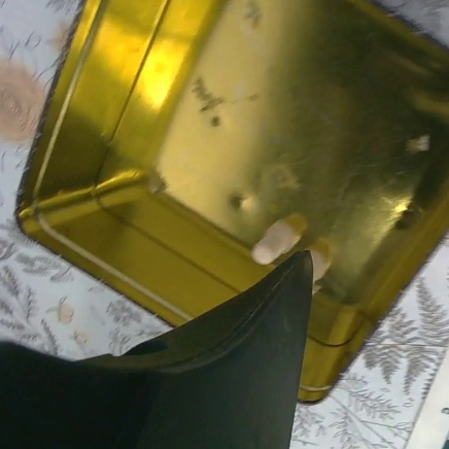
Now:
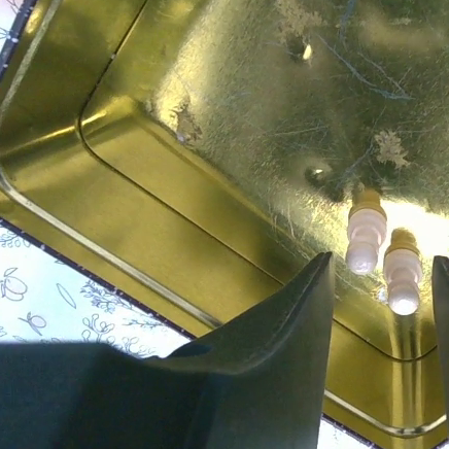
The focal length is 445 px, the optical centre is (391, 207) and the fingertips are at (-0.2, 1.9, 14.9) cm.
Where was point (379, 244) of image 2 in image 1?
[285, 245]
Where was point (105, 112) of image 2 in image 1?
[111, 179]
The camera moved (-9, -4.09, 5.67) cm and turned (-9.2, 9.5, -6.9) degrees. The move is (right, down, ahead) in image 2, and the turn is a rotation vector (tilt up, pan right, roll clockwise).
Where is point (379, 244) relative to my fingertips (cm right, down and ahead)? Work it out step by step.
In image 1: (285, 245)
Lens distortion: small
Corrected for the turn = (285, 245) rotated by (9.2, -9.5, 6.9) degrees = (203, 155)
Disparity in x = 203 - 379 = -176 px
Pixels from centre = 203 - 391 = -188 px
Depth = (focal length * move right - pixels from centre * move ahead) / disparity = (445 * (-9) - (-188) * 5.67) / (-176) = (-4005 - (-1065.96)) / (-176) = -2939.04 / (-176) = 16.7 cm
Right of the camera = (x - centre x) * depth / focal length = (379 - 391) * 16.7 / 445 = -0.5 cm
Down from the camera = (y - centre y) * depth / focal length = (244 - 207) * 16.7 / 445 = 1.4 cm
From the fingertips = (right, down, depth) - fingertips = (-0.5, 1.4, 16.7) - (-0.2, 1.9, 14.9) = (-0.3, -0.5, 1.8) cm
Between the fingers? maybe
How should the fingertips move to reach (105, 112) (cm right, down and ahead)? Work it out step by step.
In image 1: (111, 179)
Lens distortion: small
Corrected for the turn = (111, 179) rotated by (9.2, -9.5, 6.9) degrees = (-6, 52)
Disparity in x = -6 - 105 = -111 px
Pixels from centre = -6 - 391 = -397 px
Depth = (focal length * move right - pixels from centre * move ahead) / disparity = (445 * (-9) - (-397) * 5.67) / (-111) = (-4005 - (-2250.99)) / (-111) = -1754.01 / (-111) = 15.8 cm
Right of the camera = (x - centre x) * depth / focal length = (105 - 391) * 15.8 / 445 = -10.2 cm
Down from the camera = (y - centre y) * depth / focal length = (112 - 207) * 15.8 / 445 = -3.4 cm
From the fingertips = (right, down, depth) - fingertips = (-10.2, -3.4, 15.8) - (-0.2, 1.9, 14.9) = (-10.0, -5.3, 0.9) cm
Between the fingers? no
